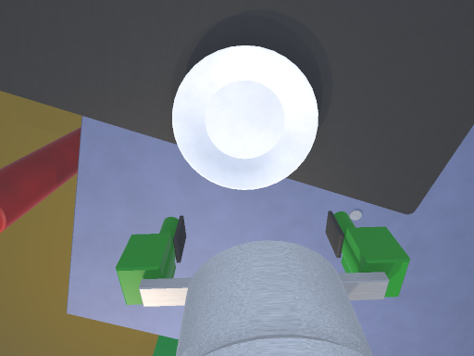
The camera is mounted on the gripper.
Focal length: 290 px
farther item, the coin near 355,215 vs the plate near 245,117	coin
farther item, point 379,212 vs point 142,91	point 379,212
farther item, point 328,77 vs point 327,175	point 327,175
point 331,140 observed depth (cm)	42
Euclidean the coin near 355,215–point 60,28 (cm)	50
